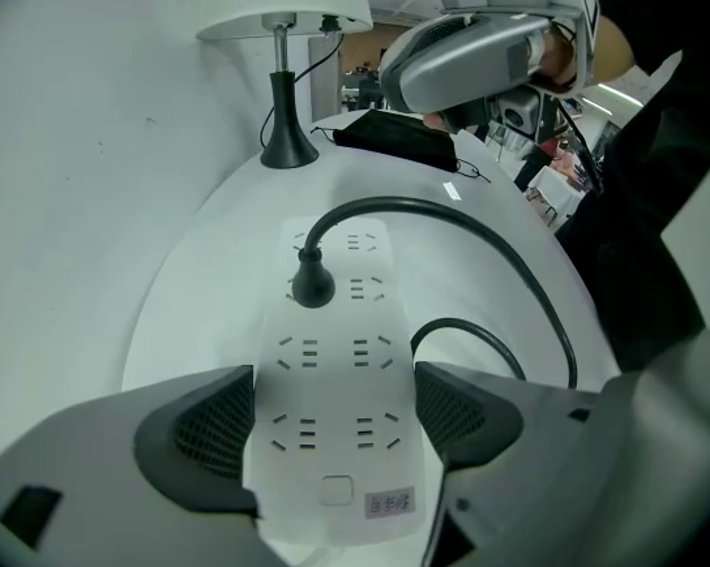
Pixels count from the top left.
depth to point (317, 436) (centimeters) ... 7.3
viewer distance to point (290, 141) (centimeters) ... 23.6
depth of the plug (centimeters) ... 9.3
